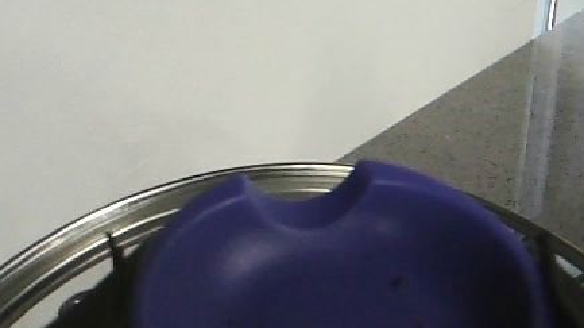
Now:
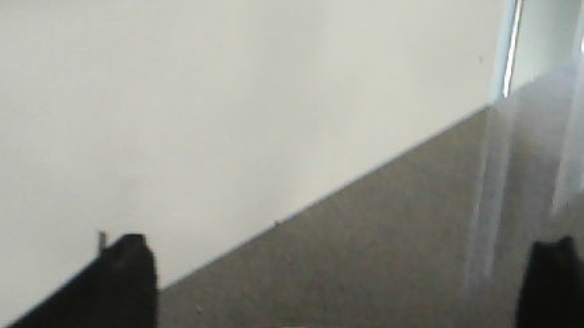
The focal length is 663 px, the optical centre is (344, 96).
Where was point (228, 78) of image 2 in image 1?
[244, 27]
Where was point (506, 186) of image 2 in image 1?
[555, 124]
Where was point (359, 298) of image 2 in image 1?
hidden
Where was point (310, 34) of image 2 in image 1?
out of view
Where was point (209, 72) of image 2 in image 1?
[223, 21]
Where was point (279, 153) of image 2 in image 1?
[308, 104]
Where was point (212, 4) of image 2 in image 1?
out of view
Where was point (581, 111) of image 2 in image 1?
out of view
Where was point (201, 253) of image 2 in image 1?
hidden
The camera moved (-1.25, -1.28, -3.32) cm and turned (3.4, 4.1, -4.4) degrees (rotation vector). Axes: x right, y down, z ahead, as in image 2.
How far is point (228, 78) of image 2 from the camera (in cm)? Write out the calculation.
Match in image 1: (244, 27)
Lens distortion: small
Corrected for the turn = (244, 27) rotated by (-3.4, -4.1, 4.4) degrees = (200, 57)
Parallax in x = 200 − 228 = -28 px
Pixels from centre = 200 − 344 = -144 px
Depth = (focal length × move right − pixels from centre × move ahead) / parallax = (663 × (-1.25) − (-144) × (-3.32)) / (-28) = (-828.75 − 478.08) / (-28) = -1306.83 / (-28) = 46.7 cm
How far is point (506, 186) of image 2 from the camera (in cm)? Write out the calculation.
Match in image 1: (555, 124)
Lens distortion: small
Corrected for the turn = (555, 124) rotated by (-3.4, -4.1, 4.4) degrees = (501, 177)
Parallax in y = 177 − 186 = -9 px, too small to triangulate
Estimated depth ≈ 63.6 cm
